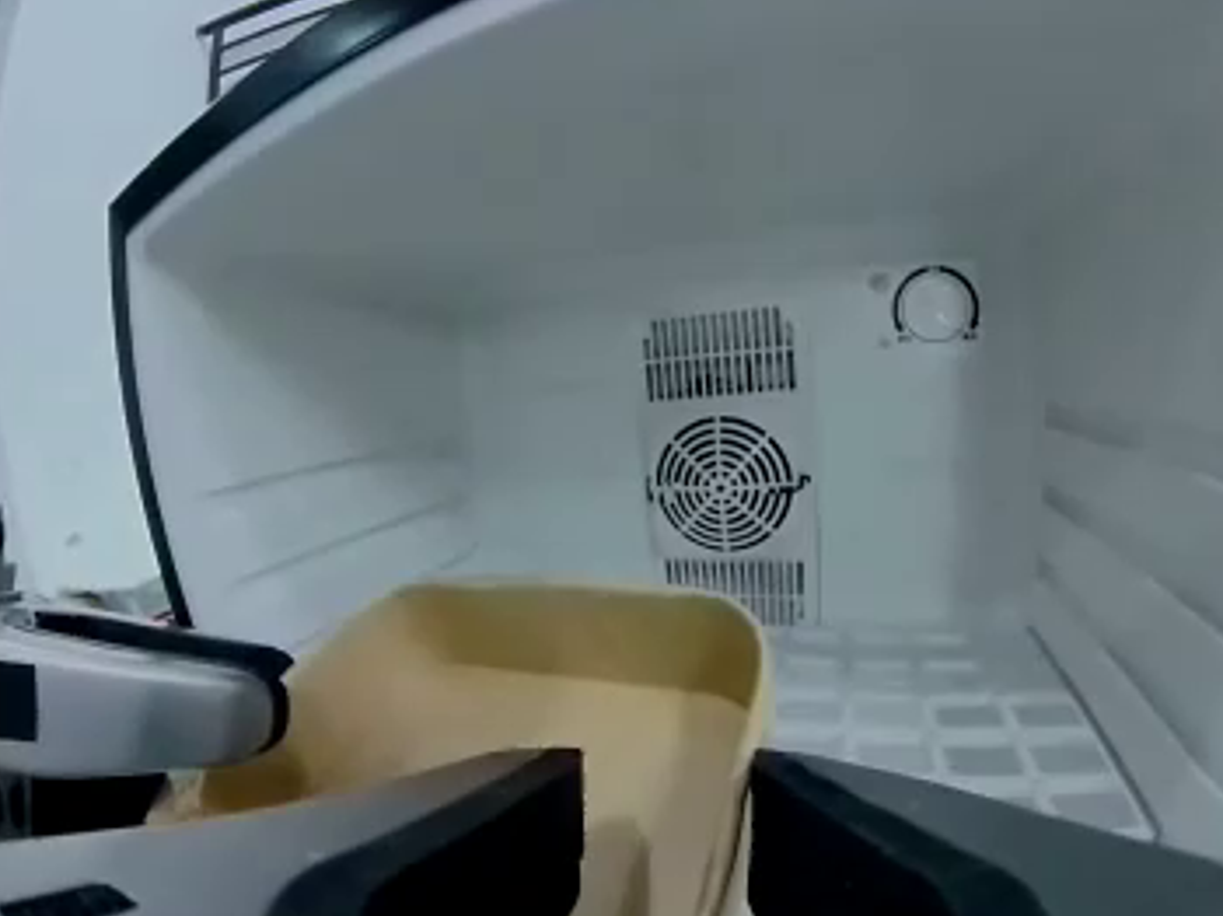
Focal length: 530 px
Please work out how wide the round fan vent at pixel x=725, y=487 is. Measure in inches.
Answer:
3.3
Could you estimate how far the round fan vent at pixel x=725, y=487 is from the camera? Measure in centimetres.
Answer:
30.0
